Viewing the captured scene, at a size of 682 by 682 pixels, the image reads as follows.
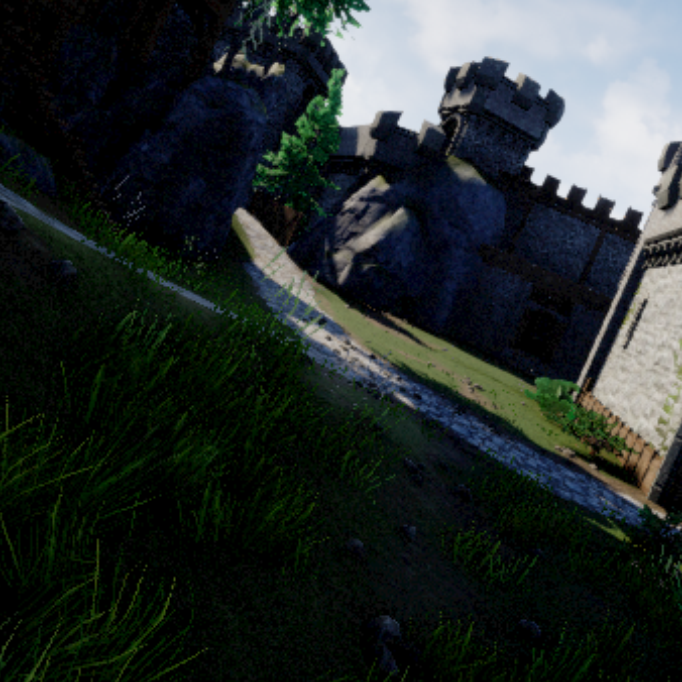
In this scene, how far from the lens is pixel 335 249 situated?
37611mm

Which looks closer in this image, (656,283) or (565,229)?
(656,283)

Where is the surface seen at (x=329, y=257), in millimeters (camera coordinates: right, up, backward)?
(-603, 5015, -37277)

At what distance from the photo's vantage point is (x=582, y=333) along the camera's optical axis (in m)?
36.9

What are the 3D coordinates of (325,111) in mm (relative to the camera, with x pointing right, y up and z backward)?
(-894, 13623, -36619)

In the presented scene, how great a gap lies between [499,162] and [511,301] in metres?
10.5

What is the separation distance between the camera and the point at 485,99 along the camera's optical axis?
3950cm

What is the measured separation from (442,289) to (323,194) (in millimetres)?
17599

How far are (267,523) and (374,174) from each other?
38750mm

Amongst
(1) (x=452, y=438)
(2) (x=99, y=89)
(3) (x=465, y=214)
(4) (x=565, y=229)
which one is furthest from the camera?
(4) (x=565, y=229)

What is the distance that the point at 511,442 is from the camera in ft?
54.4

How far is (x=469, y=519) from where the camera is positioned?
375 inches

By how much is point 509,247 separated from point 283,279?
21.7 m

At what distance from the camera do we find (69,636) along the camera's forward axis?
3.30 m

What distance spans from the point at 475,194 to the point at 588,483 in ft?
83.5

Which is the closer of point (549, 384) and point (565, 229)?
point (549, 384)

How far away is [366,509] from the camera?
717cm

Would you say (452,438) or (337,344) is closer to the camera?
(452,438)

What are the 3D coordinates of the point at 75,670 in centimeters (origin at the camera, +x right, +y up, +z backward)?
(-116, -141, -321)

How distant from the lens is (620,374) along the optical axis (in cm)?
2570

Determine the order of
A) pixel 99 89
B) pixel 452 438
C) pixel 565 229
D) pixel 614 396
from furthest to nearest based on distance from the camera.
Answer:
pixel 565 229
pixel 614 396
pixel 99 89
pixel 452 438

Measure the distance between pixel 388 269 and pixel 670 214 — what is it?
14.9 metres

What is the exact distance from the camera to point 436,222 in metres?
37.7
